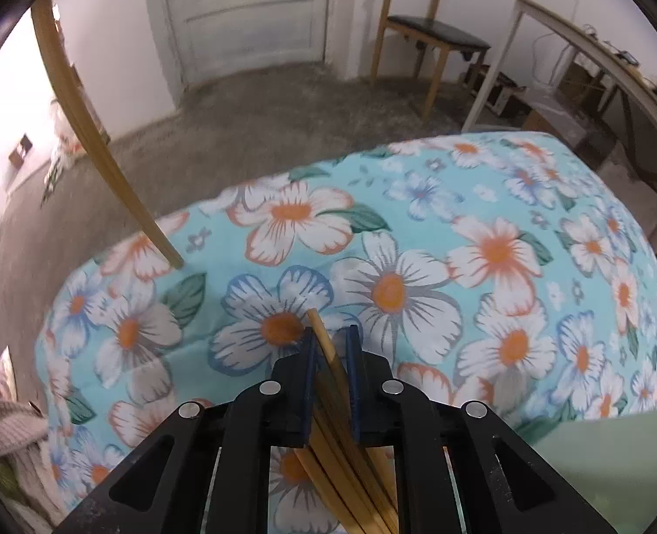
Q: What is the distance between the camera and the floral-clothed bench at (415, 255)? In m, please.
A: Close to 0.126 metres.
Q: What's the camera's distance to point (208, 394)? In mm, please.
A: It's about 104 millimetres away.
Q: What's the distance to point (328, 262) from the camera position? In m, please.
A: Looks like 0.123 metres.
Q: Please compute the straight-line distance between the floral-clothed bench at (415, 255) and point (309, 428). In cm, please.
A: Close to 9.2 centimetres.
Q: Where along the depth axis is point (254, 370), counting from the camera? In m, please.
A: Around 0.108 metres.
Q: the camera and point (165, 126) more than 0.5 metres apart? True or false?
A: true
